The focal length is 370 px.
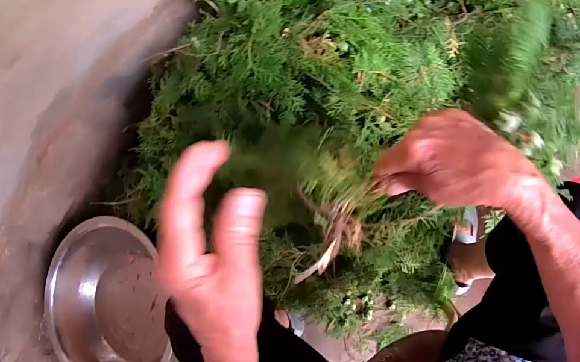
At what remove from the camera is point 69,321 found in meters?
0.91

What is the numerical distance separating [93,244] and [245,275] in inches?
36.86

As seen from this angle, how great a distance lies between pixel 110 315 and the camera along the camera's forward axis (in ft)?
3.12

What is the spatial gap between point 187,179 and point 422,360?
435 millimetres

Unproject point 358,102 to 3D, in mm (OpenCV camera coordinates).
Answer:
(105, -126, 571)

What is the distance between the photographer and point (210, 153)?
243 mm

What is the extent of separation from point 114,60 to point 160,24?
0.15 meters

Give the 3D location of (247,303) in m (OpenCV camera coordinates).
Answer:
(-0.028, 0.077, 0.225)

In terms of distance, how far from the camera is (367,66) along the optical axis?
2.028ft

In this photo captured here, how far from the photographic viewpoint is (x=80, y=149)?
3.027ft

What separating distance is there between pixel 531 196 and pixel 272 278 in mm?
495

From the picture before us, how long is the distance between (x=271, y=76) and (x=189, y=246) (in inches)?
15.06

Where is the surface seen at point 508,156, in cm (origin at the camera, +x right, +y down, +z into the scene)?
(15.3, -2.4, 23.0)

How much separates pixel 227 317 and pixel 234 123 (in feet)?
1.47

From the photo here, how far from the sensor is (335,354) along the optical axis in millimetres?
779

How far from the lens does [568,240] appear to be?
0.22 metres

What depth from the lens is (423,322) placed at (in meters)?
0.74

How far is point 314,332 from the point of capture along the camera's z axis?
80.4cm
